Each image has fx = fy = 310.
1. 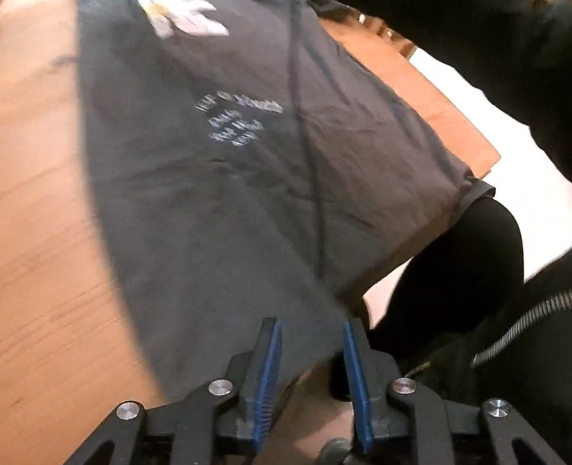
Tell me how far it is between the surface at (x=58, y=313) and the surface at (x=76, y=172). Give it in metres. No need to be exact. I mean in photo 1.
0.11

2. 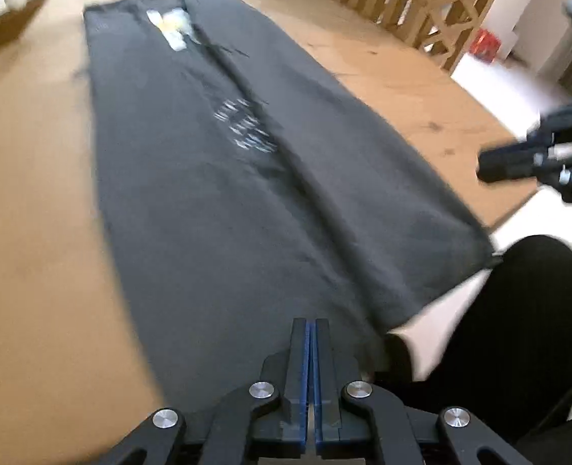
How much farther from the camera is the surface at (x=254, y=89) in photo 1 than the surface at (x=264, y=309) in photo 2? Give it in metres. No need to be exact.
0.14

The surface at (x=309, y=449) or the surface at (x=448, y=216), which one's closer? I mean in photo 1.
surface at (x=448, y=216)

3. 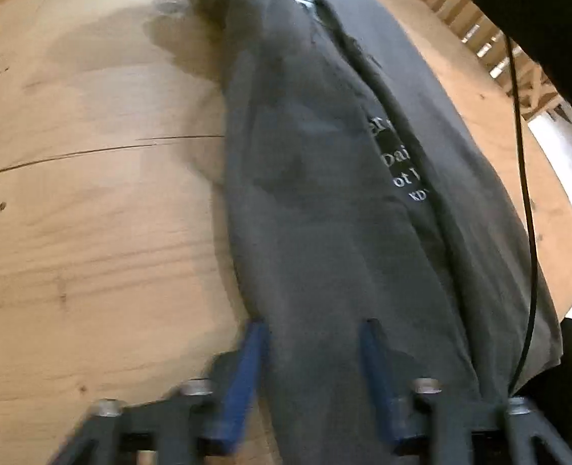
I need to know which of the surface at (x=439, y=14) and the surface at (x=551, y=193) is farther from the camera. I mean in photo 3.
surface at (x=439, y=14)

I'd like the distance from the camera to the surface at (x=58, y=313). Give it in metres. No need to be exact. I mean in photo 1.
0.16

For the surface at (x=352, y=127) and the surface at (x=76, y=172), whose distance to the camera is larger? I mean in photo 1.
surface at (x=352, y=127)

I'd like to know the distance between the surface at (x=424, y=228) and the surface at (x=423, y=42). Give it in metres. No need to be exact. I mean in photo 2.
0.47

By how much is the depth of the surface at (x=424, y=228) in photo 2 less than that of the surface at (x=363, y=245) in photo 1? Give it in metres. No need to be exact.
0.04

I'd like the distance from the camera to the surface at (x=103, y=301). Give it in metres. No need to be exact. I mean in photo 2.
0.14

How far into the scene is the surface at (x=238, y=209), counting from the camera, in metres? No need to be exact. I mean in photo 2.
0.19

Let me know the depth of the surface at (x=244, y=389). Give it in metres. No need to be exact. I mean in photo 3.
0.08

